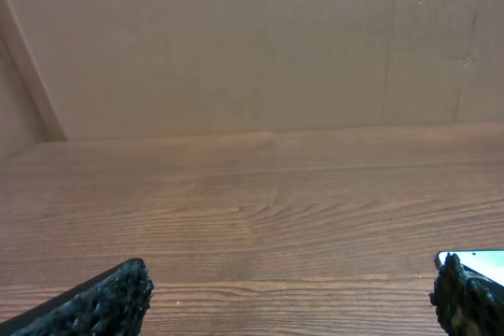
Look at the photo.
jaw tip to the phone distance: 278 mm
